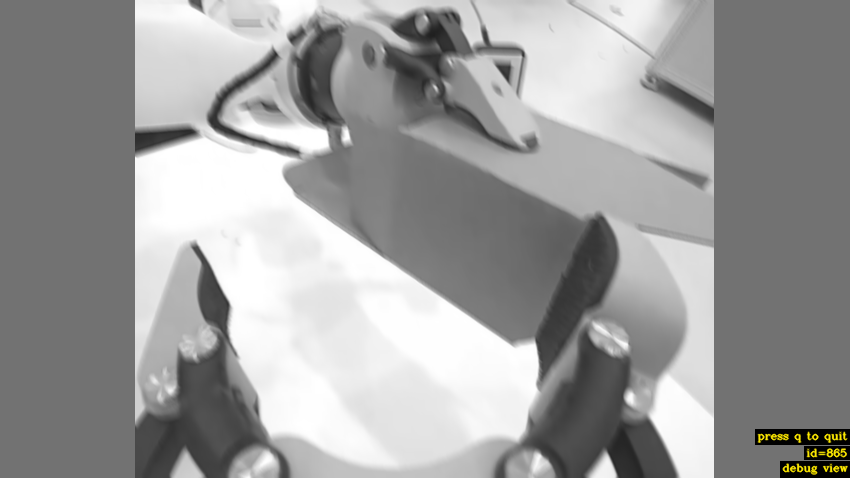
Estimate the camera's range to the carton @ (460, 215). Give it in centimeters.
16.0 centimetres.

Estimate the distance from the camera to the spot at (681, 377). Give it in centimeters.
120.2 centimetres.

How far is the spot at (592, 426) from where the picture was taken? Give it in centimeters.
6.7 centimetres.

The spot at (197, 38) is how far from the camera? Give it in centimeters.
20.2 centimetres.

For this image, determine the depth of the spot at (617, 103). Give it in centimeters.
233.1 centimetres.

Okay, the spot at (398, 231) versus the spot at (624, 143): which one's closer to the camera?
The spot at (398, 231).

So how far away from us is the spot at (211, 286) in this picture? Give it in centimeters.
9.7 centimetres.

